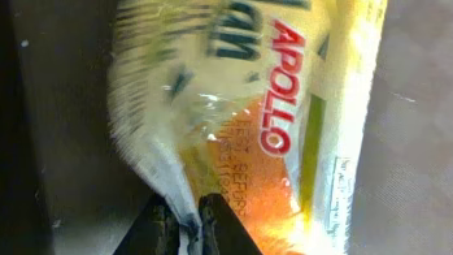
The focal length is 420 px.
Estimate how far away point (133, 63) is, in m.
0.092
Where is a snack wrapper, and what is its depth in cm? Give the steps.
Position in the image: (249, 20)
Opposite edges: (118, 18), (374, 65)
Size in pixels = √((374 - 118)² + (65 - 18)²) = 260 px
Actual size ≈ 6.1 cm
Distance from the camera = focal length · actual size / size in pixels = 420 · 6.1 / 260 = 9.9 cm
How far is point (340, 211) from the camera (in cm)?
10.4
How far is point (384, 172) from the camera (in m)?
0.112
